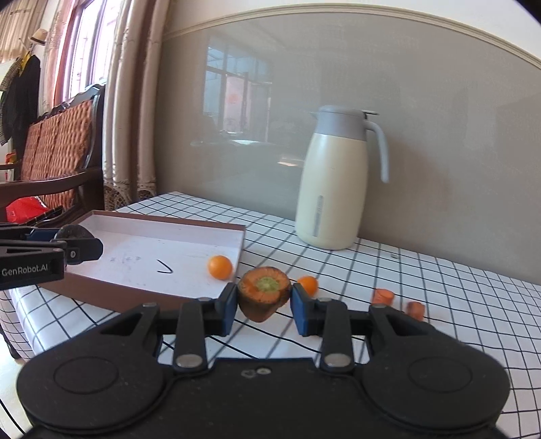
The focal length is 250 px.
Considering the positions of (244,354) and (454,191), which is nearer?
(244,354)

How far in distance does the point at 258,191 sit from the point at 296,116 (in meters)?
0.22

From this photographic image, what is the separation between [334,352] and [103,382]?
0.06 m

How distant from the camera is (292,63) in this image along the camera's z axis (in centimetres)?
52.1

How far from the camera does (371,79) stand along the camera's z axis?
0.46m

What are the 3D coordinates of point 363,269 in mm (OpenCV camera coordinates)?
(179, 72, 428)

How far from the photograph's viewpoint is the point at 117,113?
0.63m

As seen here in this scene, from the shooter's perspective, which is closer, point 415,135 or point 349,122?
point 349,122

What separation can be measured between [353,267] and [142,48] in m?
0.87

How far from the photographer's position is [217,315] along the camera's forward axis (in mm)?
94

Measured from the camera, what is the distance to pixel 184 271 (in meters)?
0.37

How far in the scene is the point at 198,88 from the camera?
65.5 centimetres

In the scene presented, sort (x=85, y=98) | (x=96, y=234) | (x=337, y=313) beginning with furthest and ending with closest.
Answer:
(x=85, y=98) → (x=96, y=234) → (x=337, y=313)

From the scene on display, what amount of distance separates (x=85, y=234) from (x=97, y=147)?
79.8cm

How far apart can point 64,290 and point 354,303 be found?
41.7 centimetres

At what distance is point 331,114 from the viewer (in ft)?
1.35

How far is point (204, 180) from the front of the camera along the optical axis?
0.74 m

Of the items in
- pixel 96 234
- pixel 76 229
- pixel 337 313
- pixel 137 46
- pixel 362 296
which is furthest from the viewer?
pixel 137 46

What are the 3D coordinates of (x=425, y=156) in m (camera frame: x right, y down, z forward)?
(0.352, -0.159, 0.455)

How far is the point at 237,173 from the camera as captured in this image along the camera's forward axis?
681mm

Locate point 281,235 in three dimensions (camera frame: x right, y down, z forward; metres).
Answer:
(0.036, 0.013, 0.535)

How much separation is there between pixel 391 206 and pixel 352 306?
301 millimetres

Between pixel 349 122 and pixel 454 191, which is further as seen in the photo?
pixel 454 191
